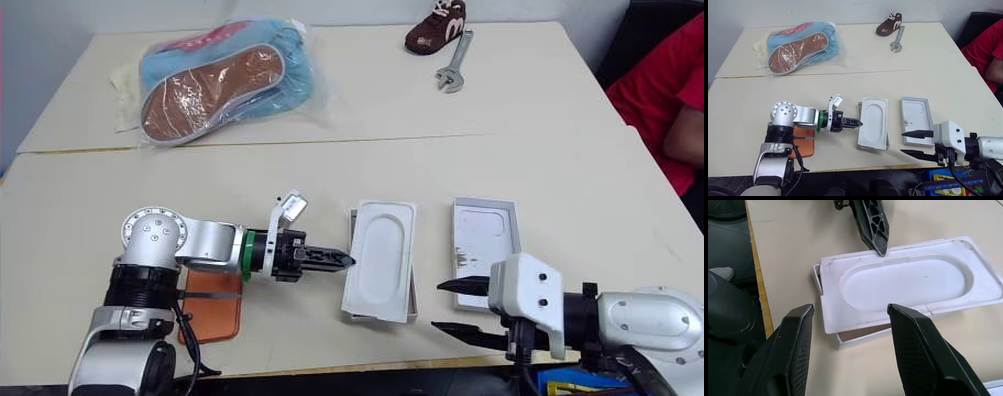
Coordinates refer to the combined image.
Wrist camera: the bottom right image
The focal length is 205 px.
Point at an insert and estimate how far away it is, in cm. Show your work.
Pixel: (906, 281)
Edges: (821, 297), (993, 267)
Size in pixels = sqrt((993 - 821)^2 + (297 - 267)^2) = 175 px
Actual size: about 16.2 cm
Depth = focal length * actual size / size in pixels = 205 * 16.2 / 175 = 19.0 cm
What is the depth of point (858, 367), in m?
0.18
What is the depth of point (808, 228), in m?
0.28
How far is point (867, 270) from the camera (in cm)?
19.9
